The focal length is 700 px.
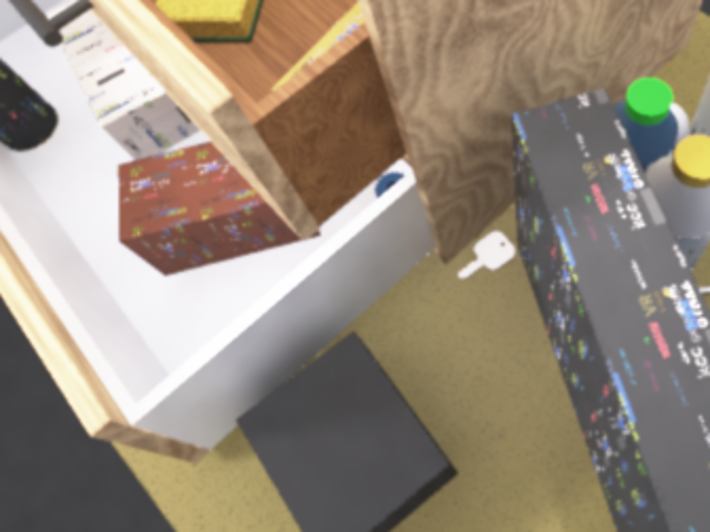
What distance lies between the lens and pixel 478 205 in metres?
0.52

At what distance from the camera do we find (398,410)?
0.47 m

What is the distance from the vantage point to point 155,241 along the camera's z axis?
54.2 centimetres

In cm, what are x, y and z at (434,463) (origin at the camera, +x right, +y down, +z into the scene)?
(5.1, 12.3, 44.9)

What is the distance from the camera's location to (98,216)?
637 mm

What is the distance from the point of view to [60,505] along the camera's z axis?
1399 mm

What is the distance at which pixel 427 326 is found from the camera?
54.4cm

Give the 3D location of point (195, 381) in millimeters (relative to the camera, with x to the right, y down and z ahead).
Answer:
(-94, 68, 453)

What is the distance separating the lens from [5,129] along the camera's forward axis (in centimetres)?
64.4

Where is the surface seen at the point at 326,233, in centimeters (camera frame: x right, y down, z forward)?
(-2.2, -2.7, 58.1)

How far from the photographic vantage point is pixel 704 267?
1.667 ft

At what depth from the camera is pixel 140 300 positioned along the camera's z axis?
1.956 ft

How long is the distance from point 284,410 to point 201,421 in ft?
0.18

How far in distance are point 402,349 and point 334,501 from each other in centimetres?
12.8
